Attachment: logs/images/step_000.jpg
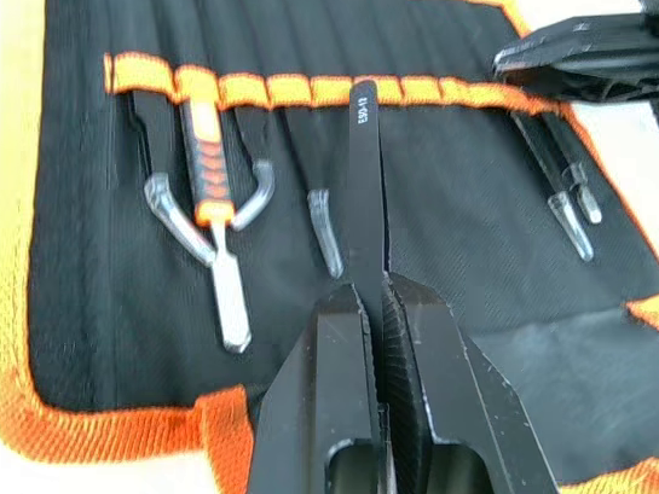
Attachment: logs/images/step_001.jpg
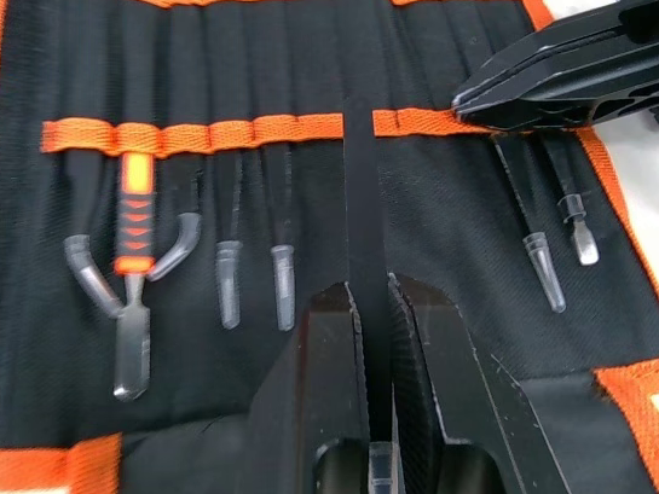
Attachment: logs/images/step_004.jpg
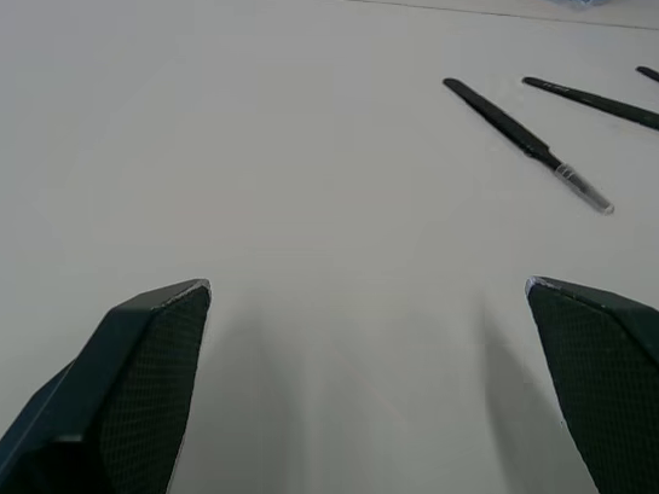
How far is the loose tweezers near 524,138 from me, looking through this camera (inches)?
About 7.7 in
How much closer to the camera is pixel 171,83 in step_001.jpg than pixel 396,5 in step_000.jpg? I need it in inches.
1.5 in
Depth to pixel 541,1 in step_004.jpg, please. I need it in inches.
About 14.8 in
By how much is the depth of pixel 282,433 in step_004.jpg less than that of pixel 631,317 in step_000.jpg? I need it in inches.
2.7 in
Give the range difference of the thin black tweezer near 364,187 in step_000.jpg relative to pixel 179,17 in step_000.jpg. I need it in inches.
About -1.8 in
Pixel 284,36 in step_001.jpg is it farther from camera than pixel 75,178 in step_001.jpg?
Yep
